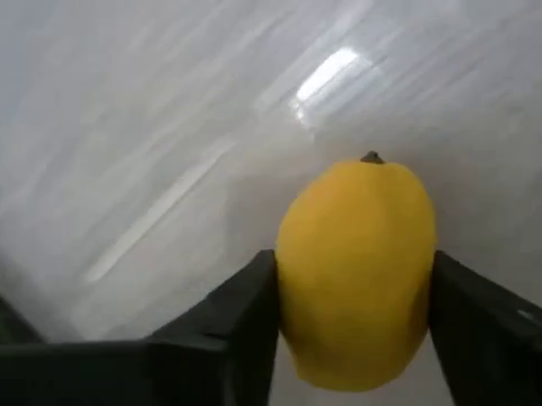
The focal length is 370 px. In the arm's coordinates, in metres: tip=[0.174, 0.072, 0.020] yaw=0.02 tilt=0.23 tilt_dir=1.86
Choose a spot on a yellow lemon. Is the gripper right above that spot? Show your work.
Yellow lemon: at (355, 270)
Going straight down, the gripper lands at: (352, 269)
Error right in the picture ≈ 0.000 m
Error up in the picture ≈ 0.006 m
Picture right, in the arm's axes = (cos(yaw), sin(yaw)) = (cos(0.02), sin(0.02)) = (1.000, 0.020)
Picture up, in the arm's axes = (-sin(yaw), cos(yaw)) = (-0.020, 1.000)
Move = error right · picture right + error up · picture up = 0.000 · (1.000, 0.020) + 0.006 · (-0.020, 1.000) = (0.000, 0.006) m
Goal = tip + move = (0.174, 0.072) + (0.000, 0.006) = (0.174, 0.078) m
Length of the move = √(0.000² + 0.006²) = 0.006 m
Lined up (within 0.02 m)? 0.006 < 0.02, so yes
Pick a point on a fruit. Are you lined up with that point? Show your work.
Fruit: at (293, 282)
Going straight down, the gripper lands at: (352, 269)
Error right in the picture ≈ -0.015 m
Error up in the picture ≈ 0.002 m
Picture right, in the arm's axes = (cos(yaw), sin(yaw)) = (cos(0.02), sin(0.02)) = (1.000, 0.020)
Picture up, in the arm's axes = (-sin(yaw), cos(yaw)) = (-0.020, 1.000)
Move = error right · picture right + error up · picture up = -0.015 · (1.000, 0.020) + 0.002 · (-0.020, 1.000) = (-0.015, 0.002) m
Goal = tip + move = (0.174, 0.072) + (-0.015, 0.002) = (0.159, 0.074) m
Length of the move = √((-0.015)² + 0.002²) = 0.015 m
Lined up (within 0.02 m)? 0.015 < 0.02, so yes
